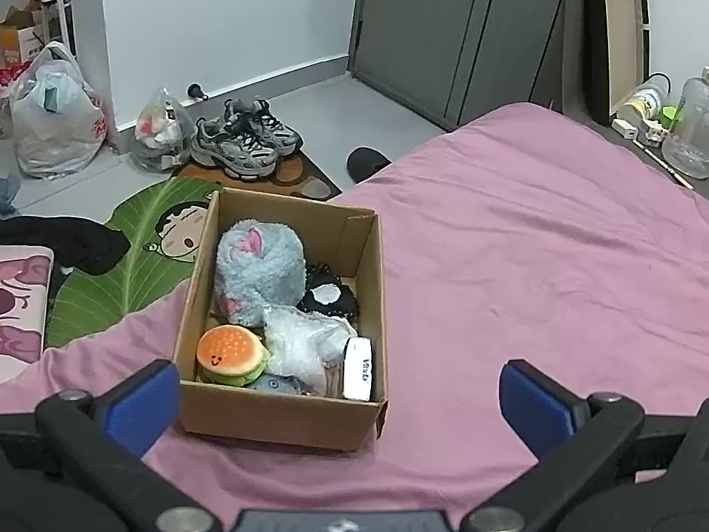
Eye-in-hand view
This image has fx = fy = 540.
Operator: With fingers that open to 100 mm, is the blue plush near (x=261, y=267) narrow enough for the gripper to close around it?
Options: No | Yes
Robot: Yes
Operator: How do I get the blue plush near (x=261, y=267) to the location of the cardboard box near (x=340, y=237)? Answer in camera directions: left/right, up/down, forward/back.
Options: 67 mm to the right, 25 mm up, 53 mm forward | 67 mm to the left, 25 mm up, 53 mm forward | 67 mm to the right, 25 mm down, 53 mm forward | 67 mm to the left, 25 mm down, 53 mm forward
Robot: 67 mm to the right, 25 mm up, 53 mm forward
